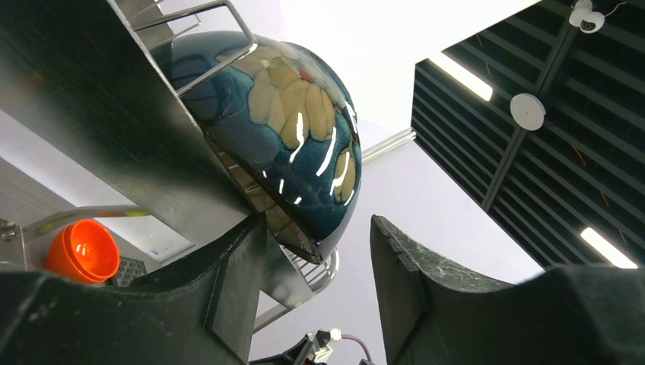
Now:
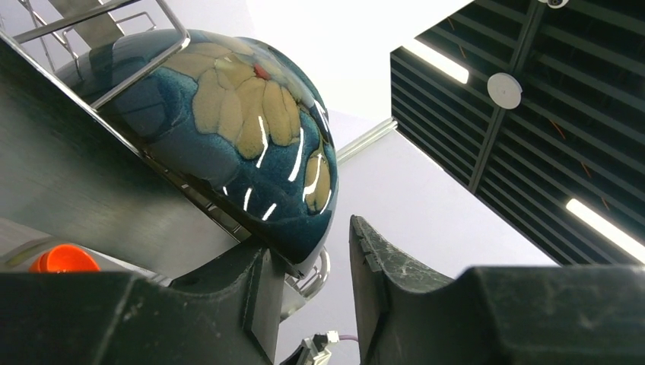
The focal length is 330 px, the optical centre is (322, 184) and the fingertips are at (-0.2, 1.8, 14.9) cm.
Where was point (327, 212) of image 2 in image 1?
[350, 204]
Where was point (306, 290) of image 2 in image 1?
[313, 285]
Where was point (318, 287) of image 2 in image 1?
[325, 283]
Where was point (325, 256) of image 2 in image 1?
[335, 255]
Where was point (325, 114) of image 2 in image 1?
[354, 117]
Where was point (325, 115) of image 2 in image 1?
[355, 118]
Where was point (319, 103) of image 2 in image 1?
[350, 106]
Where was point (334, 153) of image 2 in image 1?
[360, 153]
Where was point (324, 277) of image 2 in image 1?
[332, 274]
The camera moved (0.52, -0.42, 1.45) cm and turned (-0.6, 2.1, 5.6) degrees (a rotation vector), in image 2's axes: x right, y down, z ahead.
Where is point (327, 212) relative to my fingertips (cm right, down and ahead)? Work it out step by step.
Same point in image 1: (350, 204)
Lens distortion: small
With the camera's turn undone = (350, 204) rotated by (0.6, -2.1, -5.6) degrees = (339, 198)
Disparity in y = 198 − 212 = -14 px
Pixels from centre = 198 − 184 = 14 px
Depth = (focal length × move down − pixels from centre × move ahead) / disparity = (330 × (-0.42) − 14 × 1.45) / (-14) = (-138.6 − 20.3) / (-14) = -158.9 / (-14) = 11.3 cm
Right of the camera = (x − centre x) × depth / focal length = (327 − 322) × 11.3 / 330 = 0.2 cm
Down from the camera = (y − centre y) × depth / focal length = (212 − 184) × 11.3 / 330 = 1.0 cm
Offset = (right, down, depth) − fingertips = (0.2, 1.0, 11.3) − (-0.2, 1.8, 14.9) = (0.4, -0.8, -3.6) cm
Would closing now pinch that exact spot? no
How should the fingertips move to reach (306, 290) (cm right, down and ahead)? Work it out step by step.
Same point in image 1: (313, 285)
Lens distortion: small
With the camera's turn undone = (313, 285) rotated by (0.6, -2.1, -5.6) degrees = (311, 282)
Disparity in y = 282 − 290 = -8 px, too small to triangulate
Estimated depth ≈ 34.9 cm
Right of the camera = (x − centre x) × depth / focal length = (306 − 322) × 34.9 / 330 = -1.7 cm
Down from the camera = (y − centre y) × depth / focal length = (290 − 184) × 34.9 / 330 = 11.2 cm
Offset = (right, down, depth) − fingertips = (-1.7, 11.2, 34.9) − (-0.2, 1.8, 14.9) = (-1.5, 9.4, 20.0) cm
Would closing now pinch that exact spot? no
